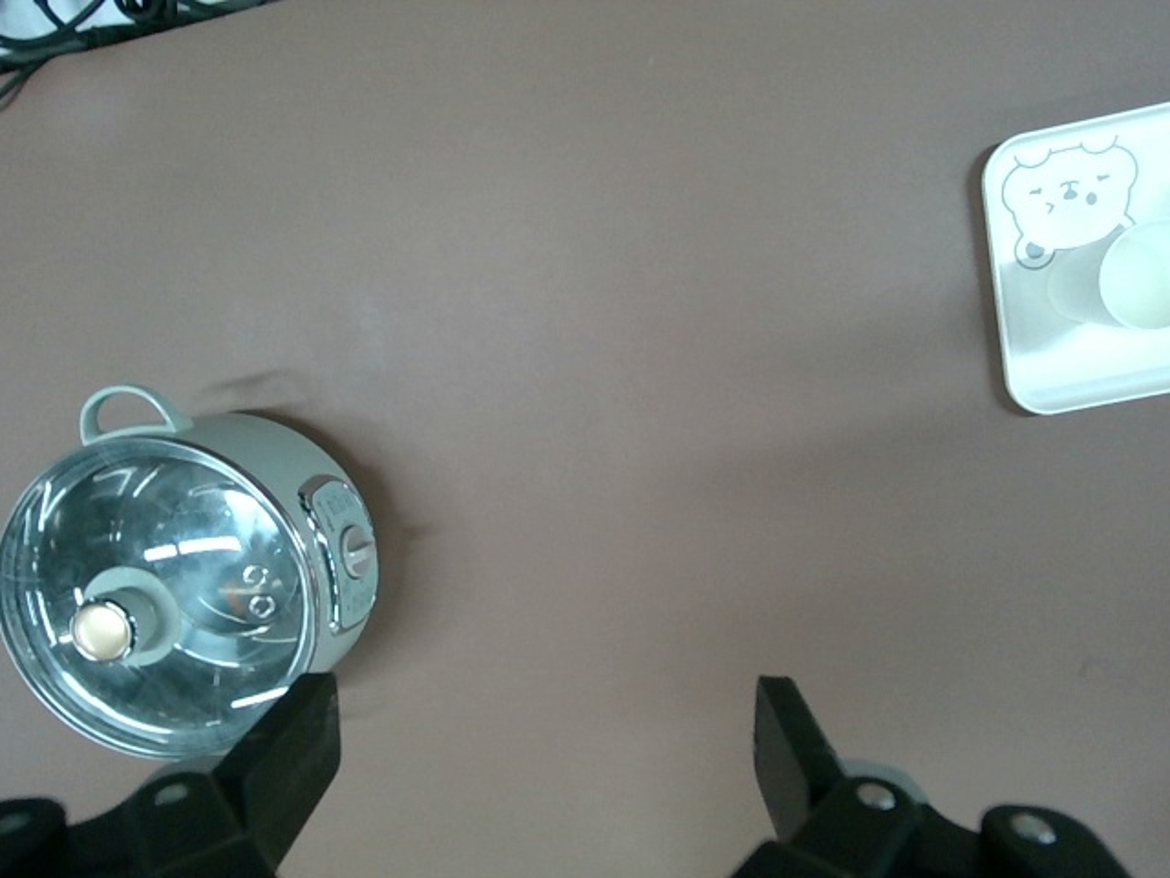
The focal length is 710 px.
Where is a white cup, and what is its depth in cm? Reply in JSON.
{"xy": [1110, 282], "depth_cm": 48.6}
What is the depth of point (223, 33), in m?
0.578
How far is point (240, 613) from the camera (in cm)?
54.1
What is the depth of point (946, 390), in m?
0.584
